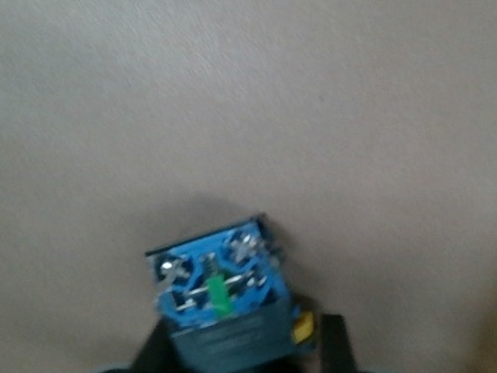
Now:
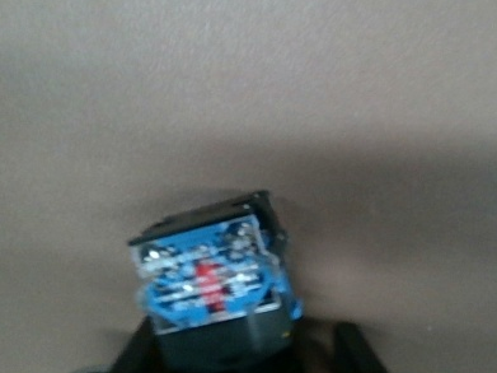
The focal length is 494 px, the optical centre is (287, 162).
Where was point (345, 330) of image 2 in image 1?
on the gripper
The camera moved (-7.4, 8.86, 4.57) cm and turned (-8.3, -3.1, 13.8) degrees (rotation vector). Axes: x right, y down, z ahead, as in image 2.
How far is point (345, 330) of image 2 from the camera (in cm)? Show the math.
Same point in image 1: it moves with the camera, so can't triangulate
Depth ≈ 14.4 cm
